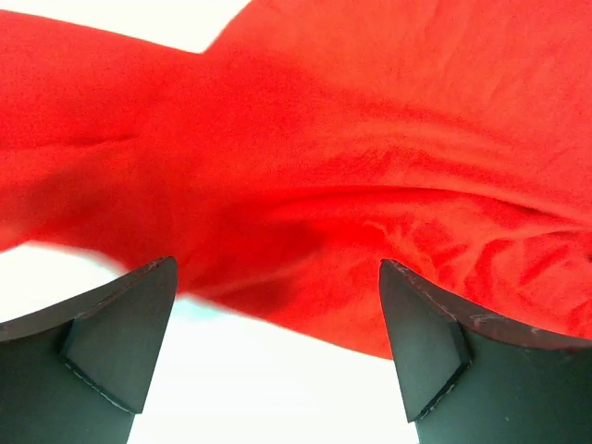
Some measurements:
Input: In this picture, how far from the camera is the spot at [187, 88]?
Output: 160 mm.
Input: Are the camera and the spot at [523, 326] separated by more than 200 mm? (Y/N)
Output: N.
Input: Judging by depth only, is the spot at [14, 160] nearer to the viewer than the spot at [81, 254]? (Y/N)
Output: Y.
Input: Let me check the distance from the spot at [14, 160] to the spot at [81, 254].
Output: 52 mm.
Input: Camera-to-spot at [371, 231] range?
Output: 222 mm.
Input: the spot at [494, 240] further from lens than the spot at [458, 52]
(Y/N)
Output: Y.
